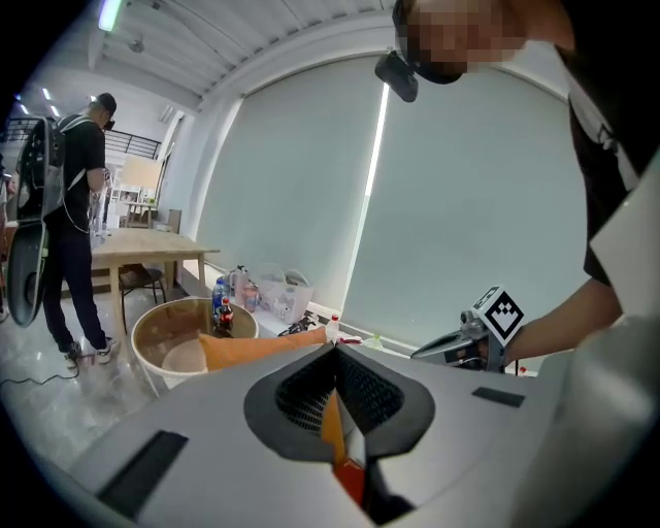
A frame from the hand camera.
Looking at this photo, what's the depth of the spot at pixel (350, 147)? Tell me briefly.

About 0.797 meters.

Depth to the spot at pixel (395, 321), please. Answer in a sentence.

The spot at pixel (395, 321) sits about 0.759 meters away.

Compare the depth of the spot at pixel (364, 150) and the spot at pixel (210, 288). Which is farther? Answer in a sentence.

The spot at pixel (210, 288) is the more distant one.

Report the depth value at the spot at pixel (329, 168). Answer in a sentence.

That's 0.856 meters.

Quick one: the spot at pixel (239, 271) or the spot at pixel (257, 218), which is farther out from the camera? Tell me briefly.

the spot at pixel (257, 218)

